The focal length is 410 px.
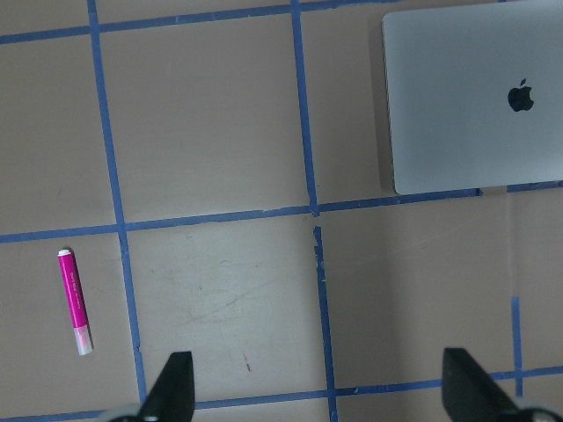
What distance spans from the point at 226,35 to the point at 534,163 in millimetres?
396

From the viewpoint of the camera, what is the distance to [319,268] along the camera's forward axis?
0.51m

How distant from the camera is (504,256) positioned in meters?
0.50

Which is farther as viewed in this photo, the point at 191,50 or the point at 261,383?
the point at 261,383

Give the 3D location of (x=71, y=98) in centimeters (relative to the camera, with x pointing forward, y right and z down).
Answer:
(48.6, -25.3, -13.6)

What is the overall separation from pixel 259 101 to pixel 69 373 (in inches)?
16.43

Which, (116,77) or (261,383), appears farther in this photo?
(261,383)

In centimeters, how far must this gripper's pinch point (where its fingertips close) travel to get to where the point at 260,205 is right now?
34.7

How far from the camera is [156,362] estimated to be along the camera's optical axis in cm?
51.7

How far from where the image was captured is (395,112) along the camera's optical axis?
482 millimetres

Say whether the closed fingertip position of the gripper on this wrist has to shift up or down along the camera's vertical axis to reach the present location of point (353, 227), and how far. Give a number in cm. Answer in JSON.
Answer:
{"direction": "up", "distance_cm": 3.9}

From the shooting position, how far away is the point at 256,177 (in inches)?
19.51

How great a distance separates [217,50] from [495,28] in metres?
0.33

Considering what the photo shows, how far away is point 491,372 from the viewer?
1.701 feet

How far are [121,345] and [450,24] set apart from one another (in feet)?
1.82

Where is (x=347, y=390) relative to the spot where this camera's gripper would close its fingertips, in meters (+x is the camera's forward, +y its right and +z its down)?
(0.360, 0.069, 0.170)

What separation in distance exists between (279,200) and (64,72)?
29.6 centimetres

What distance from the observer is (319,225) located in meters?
0.50

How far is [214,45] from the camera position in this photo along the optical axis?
481mm

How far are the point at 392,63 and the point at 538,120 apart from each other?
18.6 centimetres

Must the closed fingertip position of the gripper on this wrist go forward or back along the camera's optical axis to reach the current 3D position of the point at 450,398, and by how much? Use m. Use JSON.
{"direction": "back", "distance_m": 0.022}

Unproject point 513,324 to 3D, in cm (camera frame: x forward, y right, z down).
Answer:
(51.3, 28.9, 14.1)

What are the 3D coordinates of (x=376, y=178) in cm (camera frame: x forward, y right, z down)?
(49.5, 11.3, -4.2)

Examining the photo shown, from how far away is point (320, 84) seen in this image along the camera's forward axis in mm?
485
